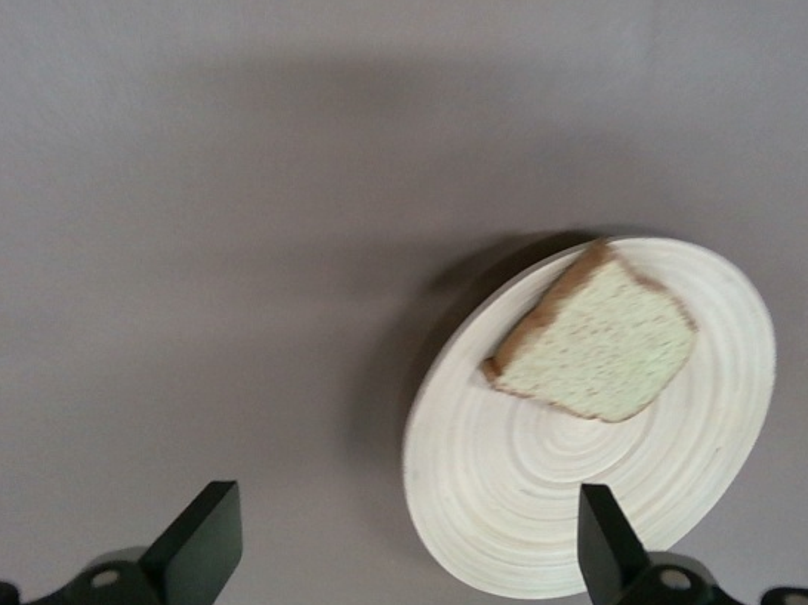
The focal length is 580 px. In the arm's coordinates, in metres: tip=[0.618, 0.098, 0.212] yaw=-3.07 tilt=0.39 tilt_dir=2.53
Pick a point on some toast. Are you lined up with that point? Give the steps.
Toast: at (597, 343)
Going straight down, the gripper lands at: (322, 293)
Offset right in the picture ≈ 0.171 m
Offset up in the picture ≈ -0.041 m
Picture right, in the arm's axes = (cos(yaw), sin(yaw)) = (cos(-3.07), sin(-3.07)) = (-0.997, -0.072)
Picture up, in the arm's axes = (-sin(yaw), cos(yaw)) = (0.072, -0.997)
Move = offset right × picture right + offset up × picture up = 0.171 × (-0.997, -0.072) + (-0.041) × (0.072, -0.997) = (-0.173, 0.029) m
Goal = tip + move = (0.618, 0.098) + (-0.173, 0.029) = (0.445, 0.127) m
Distance to move = √((-0.173)² + 0.029²) = 0.175 m
Lined up (within 0.02 m)? 0.175 ≥ 0.02, so no
